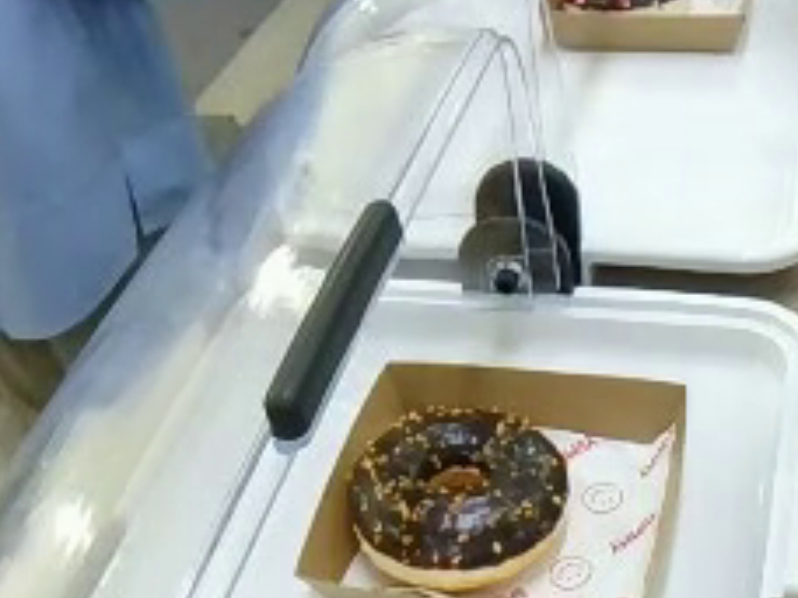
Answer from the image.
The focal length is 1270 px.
Can the hand, opened 5 in, get around the chocolate donut at pixel (460, 484)?
(A) Yes (B) No
Answer: A
